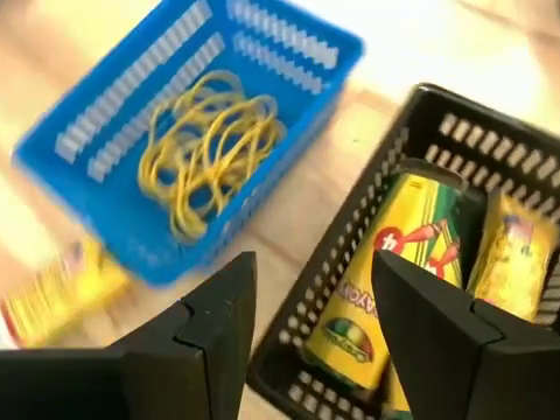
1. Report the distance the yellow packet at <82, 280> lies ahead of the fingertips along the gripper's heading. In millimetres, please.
78
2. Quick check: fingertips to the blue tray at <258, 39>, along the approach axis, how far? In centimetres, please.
16.1
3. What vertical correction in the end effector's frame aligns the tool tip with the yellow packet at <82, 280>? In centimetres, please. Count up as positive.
-5.1
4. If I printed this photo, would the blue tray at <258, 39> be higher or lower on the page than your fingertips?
higher
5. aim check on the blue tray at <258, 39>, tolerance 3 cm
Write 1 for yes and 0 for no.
0
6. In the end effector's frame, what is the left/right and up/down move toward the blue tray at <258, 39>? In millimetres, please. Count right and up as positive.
-28, 71
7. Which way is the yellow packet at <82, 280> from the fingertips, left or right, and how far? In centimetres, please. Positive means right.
-11.8
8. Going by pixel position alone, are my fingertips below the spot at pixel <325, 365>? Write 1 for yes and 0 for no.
0
